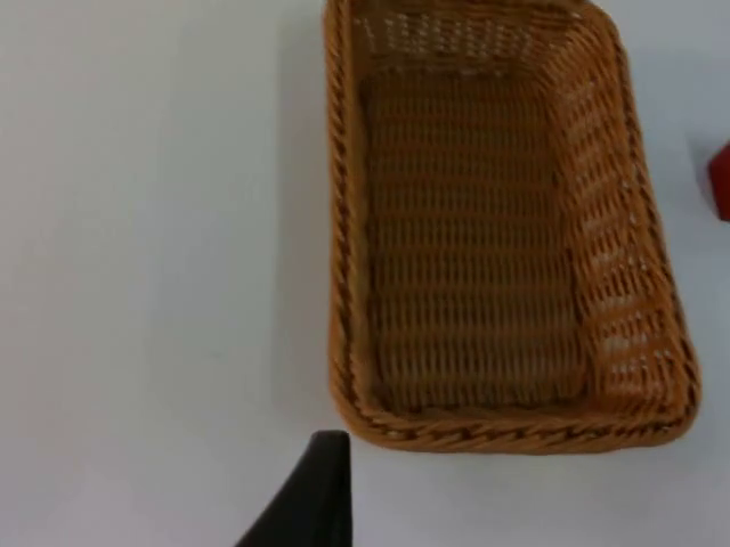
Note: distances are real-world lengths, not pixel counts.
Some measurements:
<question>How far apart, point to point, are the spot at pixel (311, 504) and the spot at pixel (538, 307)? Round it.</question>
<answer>Around 0.32 metres.</answer>
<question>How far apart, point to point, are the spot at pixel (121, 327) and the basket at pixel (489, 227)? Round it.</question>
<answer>Around 0.22 metres.</answer>
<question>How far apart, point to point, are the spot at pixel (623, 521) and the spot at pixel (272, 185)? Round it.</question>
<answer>Around 0.28 metres.</answer>
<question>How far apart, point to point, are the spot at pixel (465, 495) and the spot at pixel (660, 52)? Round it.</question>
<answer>Around 0.38 metres.</answer>
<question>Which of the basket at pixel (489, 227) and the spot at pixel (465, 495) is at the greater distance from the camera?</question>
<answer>The basket at pixel (489, 227).</answer>
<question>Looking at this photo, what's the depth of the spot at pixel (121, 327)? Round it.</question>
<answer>Around 0.37 metres.</answer>
